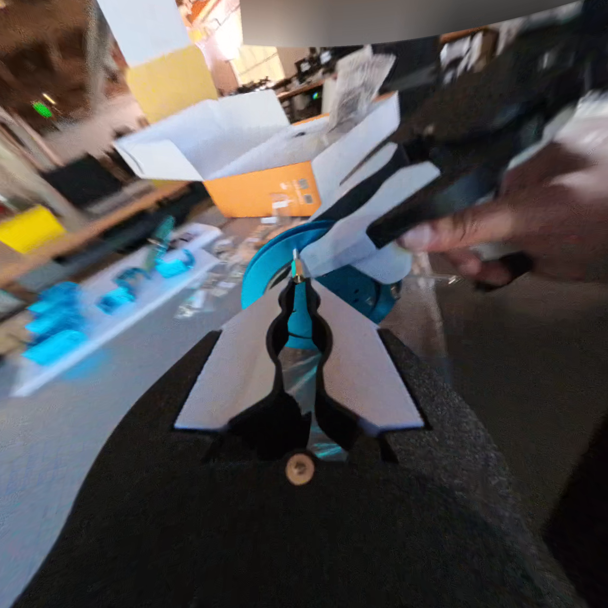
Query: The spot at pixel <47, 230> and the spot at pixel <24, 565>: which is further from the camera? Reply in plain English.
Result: Given the spot at pixel <47, 230> and the spot at pixel <24, 565>, the farther one from the lens is the spot at pixel <47, 230>.
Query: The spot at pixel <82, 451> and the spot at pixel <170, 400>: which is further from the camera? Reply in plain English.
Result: Given the spot at pixel <82, 451> and the spot at pixel <170, 400>, the farther one from the lens is the spot at pixel <82, 451>.
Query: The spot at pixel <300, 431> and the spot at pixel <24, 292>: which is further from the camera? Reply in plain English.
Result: Given the spot at pixel <300, 431> and the spot at pixel <24, 292>, the farther one from the lens is the spot at pixel <24, 292>.
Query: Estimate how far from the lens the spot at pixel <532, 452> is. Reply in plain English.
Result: The range from the camera to the spot at pixel <532, 452> is 0.143m.
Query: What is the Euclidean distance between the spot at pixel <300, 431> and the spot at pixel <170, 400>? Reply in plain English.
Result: The spot at pixel <300, 431> and the spot at pixel <170, 400> sit about 0.145m from each other.
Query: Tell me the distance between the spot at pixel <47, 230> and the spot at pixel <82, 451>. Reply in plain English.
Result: In the real scene, the spot at pixel <47, 230> and the spot at pixel <82, 451> are separated by 1.368m, point to point.
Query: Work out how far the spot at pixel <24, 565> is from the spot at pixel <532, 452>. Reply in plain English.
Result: The Euclidean distance from the spot at pixel <24, 565> to the spot at pixel <532, 452> measures 0.351m.
